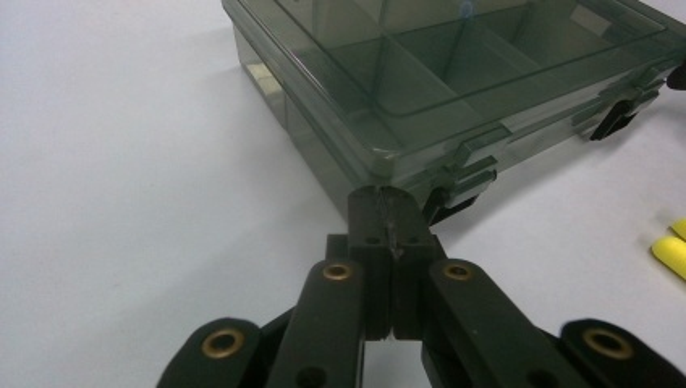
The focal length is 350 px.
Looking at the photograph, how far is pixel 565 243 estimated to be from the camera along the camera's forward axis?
0.482ft

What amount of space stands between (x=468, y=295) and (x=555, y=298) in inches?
3.66

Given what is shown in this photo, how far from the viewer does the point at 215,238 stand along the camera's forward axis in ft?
0.431

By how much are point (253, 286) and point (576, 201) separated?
14.8 centimetres

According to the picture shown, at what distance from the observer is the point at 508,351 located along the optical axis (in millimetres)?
49

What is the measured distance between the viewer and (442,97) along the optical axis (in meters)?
0.125

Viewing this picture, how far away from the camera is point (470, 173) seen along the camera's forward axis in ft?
0.386

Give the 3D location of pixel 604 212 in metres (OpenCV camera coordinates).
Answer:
(0.120, 0.008, 0.160)

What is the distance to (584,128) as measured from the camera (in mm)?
184

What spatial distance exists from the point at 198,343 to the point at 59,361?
0.263ft

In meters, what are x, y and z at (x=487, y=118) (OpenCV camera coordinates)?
(0.049, -0.026, 0.119)

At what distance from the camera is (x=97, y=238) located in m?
0.126

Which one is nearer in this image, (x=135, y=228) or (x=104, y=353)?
(x=104, y=353)

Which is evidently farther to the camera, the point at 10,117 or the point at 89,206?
the point at 10,117

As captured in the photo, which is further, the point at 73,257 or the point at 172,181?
the point at 172,181

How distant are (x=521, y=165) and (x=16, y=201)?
214 millimetres

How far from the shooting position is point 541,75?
0.139 meters
